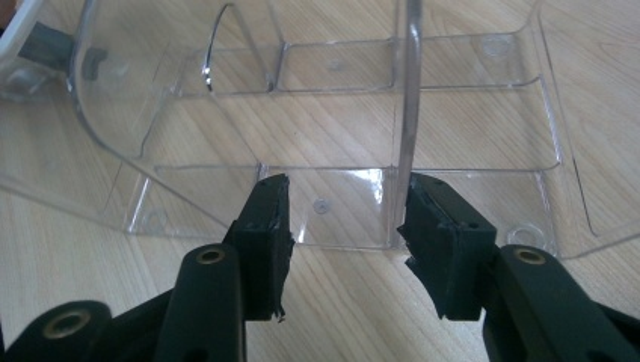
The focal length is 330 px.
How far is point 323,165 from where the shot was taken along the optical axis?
7.65 inches

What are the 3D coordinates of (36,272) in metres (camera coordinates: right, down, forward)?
(-0.172, 0.056, 0.199)

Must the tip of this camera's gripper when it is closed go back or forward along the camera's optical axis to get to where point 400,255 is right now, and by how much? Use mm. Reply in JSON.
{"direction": "forward", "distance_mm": 54}

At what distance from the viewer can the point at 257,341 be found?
162 mm

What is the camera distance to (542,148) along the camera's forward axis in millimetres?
176

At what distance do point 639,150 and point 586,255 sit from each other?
6.6 cm

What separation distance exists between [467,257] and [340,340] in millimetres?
104

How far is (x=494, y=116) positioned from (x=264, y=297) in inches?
6.76

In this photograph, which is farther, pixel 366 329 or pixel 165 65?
pixel 165 65

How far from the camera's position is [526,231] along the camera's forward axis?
0.528 ft

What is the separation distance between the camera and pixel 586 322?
52mm

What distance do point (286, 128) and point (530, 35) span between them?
0.165 m

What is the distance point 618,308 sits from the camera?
142 millimetres

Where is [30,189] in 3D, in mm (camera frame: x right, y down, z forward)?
(-200, 6, 226)

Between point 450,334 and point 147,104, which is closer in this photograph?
point 450,334

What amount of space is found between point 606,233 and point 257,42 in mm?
240

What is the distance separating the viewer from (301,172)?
0.195 meters

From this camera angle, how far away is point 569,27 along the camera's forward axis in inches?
7.98

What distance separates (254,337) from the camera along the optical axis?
163mm

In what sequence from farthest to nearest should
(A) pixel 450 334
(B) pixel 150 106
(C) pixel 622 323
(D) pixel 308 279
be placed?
(B) pixel 150 106 → (D) pixel 308 279 → (A) pixel 450 334 → (C) pixel 622 323

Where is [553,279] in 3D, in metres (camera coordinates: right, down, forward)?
(0.044, 0.019, 0.061)

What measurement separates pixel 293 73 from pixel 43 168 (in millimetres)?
190

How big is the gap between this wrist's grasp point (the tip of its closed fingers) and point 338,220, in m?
0.069

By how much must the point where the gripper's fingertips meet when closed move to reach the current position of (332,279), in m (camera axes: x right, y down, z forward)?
(-0.002, 0.044, 0.055)

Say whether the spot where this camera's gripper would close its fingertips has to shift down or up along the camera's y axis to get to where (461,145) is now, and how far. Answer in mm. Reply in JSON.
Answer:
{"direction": "up", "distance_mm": 26}

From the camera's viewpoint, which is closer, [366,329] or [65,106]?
[366,329]

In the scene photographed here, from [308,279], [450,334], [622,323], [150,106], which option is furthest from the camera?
[150,106]
